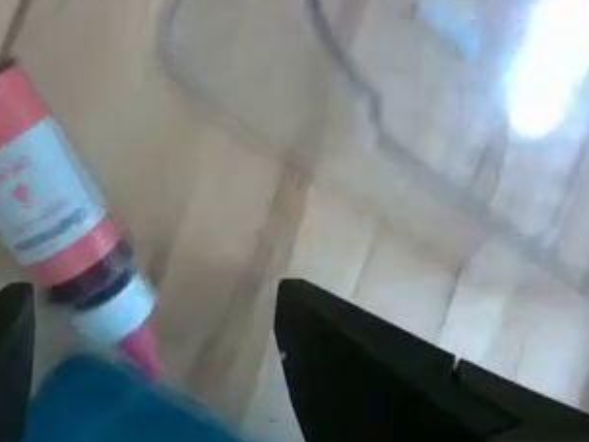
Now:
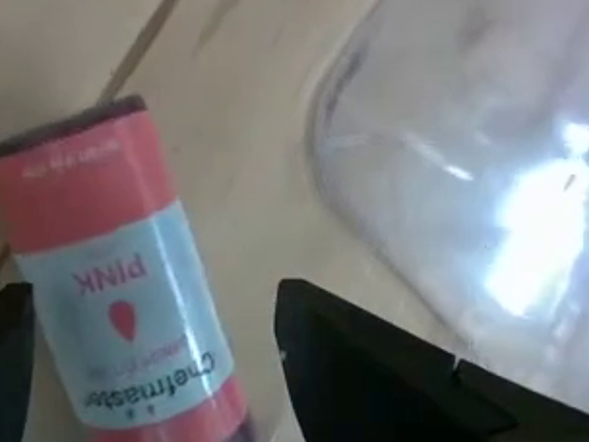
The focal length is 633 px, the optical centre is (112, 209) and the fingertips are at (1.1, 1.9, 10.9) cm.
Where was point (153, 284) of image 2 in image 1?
[36, 169]
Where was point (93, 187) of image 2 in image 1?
out of view
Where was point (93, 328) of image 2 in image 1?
[7, 204]
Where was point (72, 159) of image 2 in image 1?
out of view
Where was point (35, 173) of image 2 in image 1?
out of view
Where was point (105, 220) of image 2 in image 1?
out of view
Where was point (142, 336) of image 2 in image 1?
[36, 202]
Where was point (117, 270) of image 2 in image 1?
[13, 166]
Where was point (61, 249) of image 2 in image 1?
out of view
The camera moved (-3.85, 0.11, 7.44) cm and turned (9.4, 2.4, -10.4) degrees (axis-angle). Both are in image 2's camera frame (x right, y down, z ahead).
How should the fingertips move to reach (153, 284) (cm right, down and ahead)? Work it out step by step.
In image 1: (36, 169)
Lens distortion: small
Corrected for the turn = (36, 169) rotated by (-9.4, -2.4, 10.4) degrees = (8, 257)
Disparity in x = 8 - 153 = -145 px
Pixels from centre = 8 - 112 = -104 px
Depth = (focal length × move right - pixels from centre × move ahead) / disparity = (633 × (-3.85) - (-104) × 7.44) / (-145) = (-2437.05 - (-773.76)) / (-145) = -1663.29 / (-145) = 11.5 cm
Right of the camera = (x - centre x) × depth / focal length = (153 - 112) × 11.5 / 633 = 0.7 cm
Down from the camera = (y - centre y) × depth / focal length = (284 - 209) × 11.5 / 633 = 1.4 cm
Offset = (right, down, depth) - fingertips = (0.7, 1.4, 11.5) - (1.1, 1.9, 10.9) = (-0.4, -0.5, 0.6) cm
Between the fingers? maybe
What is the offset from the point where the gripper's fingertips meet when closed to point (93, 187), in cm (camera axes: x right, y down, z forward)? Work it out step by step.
In image 1: out of view, so can't triangulate
Depth by eye ≈ 10.5 cm
Right of the camera = (x - centre x) × depth / focal length = (93 - 112) × 10.5 / 633 = -0.3 cm
Down from the camera = (y - centre y) × depth / focal length = (187 - 209) × 10.5 / 633 = -0.4 cm
Offset = (right, down, depth) - fingertips = (-0.3, -0.4, 10.5) - (1.1, 1.9, 10.9) = (-1.4, -2.3, -0.4) cm
Between the fingers? no
